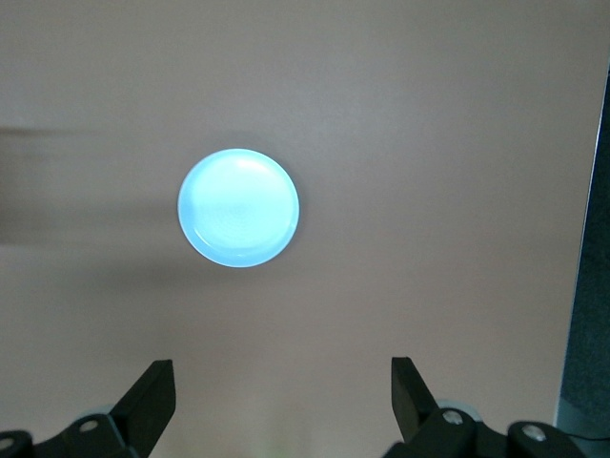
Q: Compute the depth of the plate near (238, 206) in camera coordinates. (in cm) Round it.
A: roughly 59 cm
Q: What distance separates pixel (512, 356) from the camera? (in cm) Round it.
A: roughly 70 cm
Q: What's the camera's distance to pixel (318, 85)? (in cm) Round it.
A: roughly 57 cm
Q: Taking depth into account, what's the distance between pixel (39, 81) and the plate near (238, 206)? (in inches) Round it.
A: roughly 13 in
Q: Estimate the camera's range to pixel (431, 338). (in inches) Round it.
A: roughly 27 in
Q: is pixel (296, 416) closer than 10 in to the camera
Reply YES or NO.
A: NO
